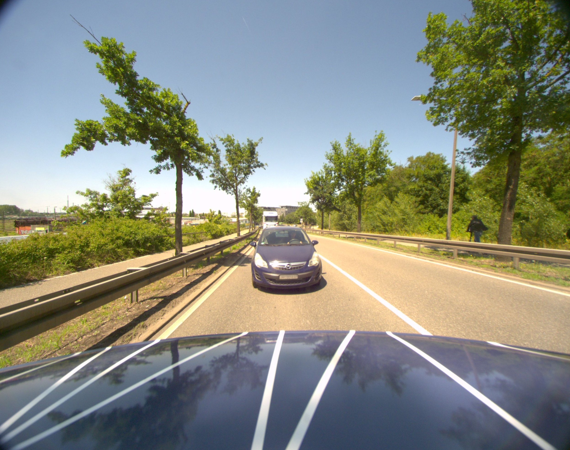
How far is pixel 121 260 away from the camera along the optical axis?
8197mm

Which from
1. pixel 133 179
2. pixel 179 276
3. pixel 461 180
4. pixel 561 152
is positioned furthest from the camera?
pixel 461 180

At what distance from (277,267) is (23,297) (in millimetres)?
5625

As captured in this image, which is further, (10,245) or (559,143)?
(559,143)

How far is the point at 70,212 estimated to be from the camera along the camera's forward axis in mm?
10900

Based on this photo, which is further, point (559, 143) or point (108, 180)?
point (559, 143)

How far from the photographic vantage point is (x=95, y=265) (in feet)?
22.9

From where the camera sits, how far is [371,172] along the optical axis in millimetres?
16378

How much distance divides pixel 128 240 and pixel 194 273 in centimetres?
456

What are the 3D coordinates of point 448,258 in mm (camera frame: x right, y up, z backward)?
(7002, -1418, -8941)

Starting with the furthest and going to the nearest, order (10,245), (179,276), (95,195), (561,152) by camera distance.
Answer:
(561,152) > (95,195) > (10,245) > (179,276)

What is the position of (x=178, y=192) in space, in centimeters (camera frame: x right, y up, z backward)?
(-343, 103, -666)

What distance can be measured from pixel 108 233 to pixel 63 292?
13.3 feet

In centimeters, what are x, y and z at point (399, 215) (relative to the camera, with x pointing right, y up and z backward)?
(1254, 97, -2282)

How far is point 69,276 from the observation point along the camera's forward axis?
239 inches

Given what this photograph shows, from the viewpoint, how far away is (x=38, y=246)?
5.95 meters

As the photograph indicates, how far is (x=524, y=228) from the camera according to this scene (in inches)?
482

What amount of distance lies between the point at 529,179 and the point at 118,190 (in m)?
28.1

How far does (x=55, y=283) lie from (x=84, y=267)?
1189 millimetres

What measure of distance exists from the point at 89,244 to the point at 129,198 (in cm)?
618

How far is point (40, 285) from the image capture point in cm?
528

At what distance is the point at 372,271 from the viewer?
23.5ft

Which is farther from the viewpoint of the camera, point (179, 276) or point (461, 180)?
point (461, 180)
